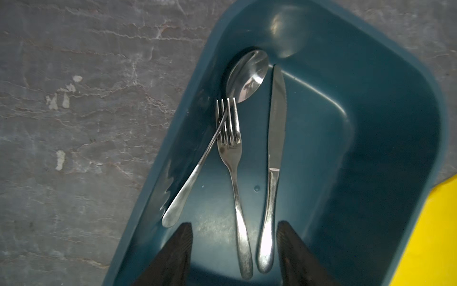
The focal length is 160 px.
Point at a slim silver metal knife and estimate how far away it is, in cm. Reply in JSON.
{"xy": [275, 148], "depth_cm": 16.1}
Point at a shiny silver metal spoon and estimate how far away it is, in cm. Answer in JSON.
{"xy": [247, 77], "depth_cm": 13.3}
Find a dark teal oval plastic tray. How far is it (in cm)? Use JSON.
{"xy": [370, 153], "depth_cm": 14.4}
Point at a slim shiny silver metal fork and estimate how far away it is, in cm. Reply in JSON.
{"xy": [230, 150], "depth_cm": 15.4}
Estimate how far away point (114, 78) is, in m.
0.14
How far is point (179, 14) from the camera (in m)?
0.15
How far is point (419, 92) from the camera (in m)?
0.11
